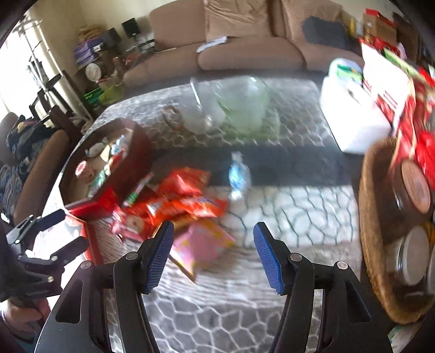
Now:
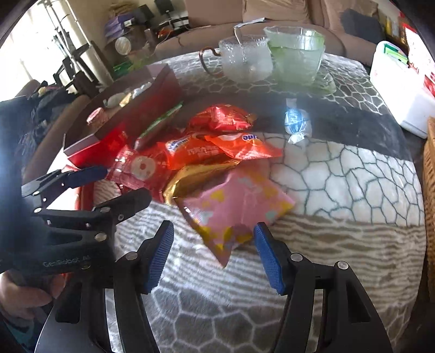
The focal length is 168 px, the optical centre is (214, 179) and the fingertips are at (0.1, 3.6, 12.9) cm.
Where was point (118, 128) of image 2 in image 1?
[108, 190]
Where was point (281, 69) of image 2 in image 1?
[231, 120]
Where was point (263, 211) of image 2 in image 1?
[215, 248]
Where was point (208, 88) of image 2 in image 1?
[172, 142]
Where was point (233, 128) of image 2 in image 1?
[191, 193]
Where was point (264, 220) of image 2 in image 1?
[215, 253]
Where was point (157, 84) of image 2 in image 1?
[131, 150]
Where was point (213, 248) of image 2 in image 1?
[186, 273]
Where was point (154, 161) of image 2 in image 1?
[141, 219]
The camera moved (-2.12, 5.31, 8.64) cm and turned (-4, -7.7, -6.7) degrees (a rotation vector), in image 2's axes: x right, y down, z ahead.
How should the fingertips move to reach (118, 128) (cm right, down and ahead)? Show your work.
Same point in image 1: (108, 190)
Lens distortion: too large to triangulate
Estimated depth ≈ 19.9 cm
Right of the camera ≈ -13.5 cm
Down from the camera ≈ -7.2 cm
Offset = (right, down, depth) - fingertips = (-13.5, -7.2, 19.9) - (0.1, 3.6, 12.9) = (-13.6, -10.8, 7.0) cm
Between the fingers? no
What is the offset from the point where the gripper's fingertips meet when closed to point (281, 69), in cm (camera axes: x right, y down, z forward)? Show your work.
Same point in image 1: (231, 120)
Lens distortion: too large to triangulate
Estimated depth ≈ 21.9 cm
Right of the camera ≈ 11.2 cm
Down from the camera ≈ -18.5 cm
Offset = (right, down, depth) - fingertips = (11.2, -18.5, 21.9) - (0.1, 3.6, 12.9) = (11.1, -22.1, 9.0) cm
Between the fingers? no
